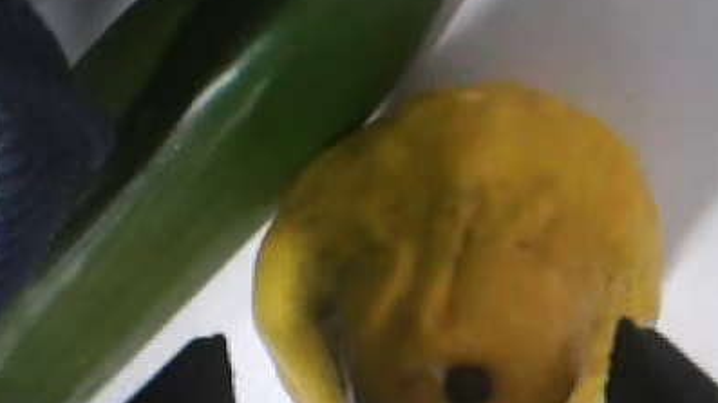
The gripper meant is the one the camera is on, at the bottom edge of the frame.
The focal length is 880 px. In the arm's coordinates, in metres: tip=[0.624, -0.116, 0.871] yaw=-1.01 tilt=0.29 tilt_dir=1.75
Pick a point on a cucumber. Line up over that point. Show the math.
Cucumber: pixel (275, 38)
Going straight down, the gripper lands at: (422, 378)
Gap right in the picture ≈ -0.034 m
Gap up in the picture ≈ 0.042 m
Picture right, in the arm's axes = (cos(yaw), sin(yaw)) = (cos(-1.01), sin(-1.01)) = (0.532, -0.847)
Picture up, in the arm's axes = (-sin(yaw), cos(yaw)) = (0.847, 0.532)
Move = gap right × picture right + gap up × picture up = -0.034 × (0.532, -0.847) + 0.042 × (0.847, 0.532) = (0.017, 0.051) m
Target = tip + move = (0.624, -0.116) + (0.017, 0.051) = (0.641, -0.065) m
Length of the move = √(0.017² + 0.051²) = 0.054 m
Lined up to begin with (within 0.02 m)? 0.054 ≥ 0.02, so no
